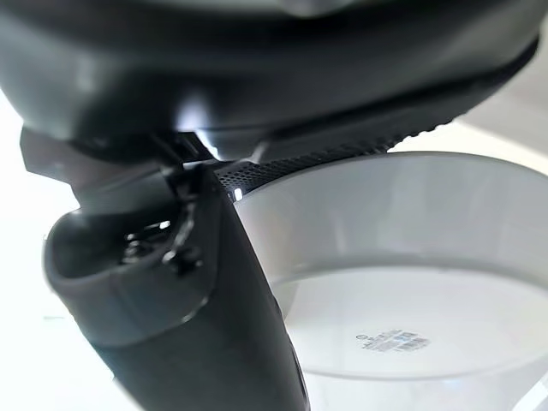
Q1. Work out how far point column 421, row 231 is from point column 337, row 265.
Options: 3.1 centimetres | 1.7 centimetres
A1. 3.1 centimetres

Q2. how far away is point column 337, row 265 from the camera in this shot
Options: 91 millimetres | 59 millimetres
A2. 91 millimetres

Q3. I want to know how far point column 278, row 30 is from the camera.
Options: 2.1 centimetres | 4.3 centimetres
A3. 4.3 centimetres

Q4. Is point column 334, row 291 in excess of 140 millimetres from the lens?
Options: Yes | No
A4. No

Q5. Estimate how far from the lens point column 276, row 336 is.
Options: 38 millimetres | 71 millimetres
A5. 71 millimetres

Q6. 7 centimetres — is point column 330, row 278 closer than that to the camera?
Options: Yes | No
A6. No

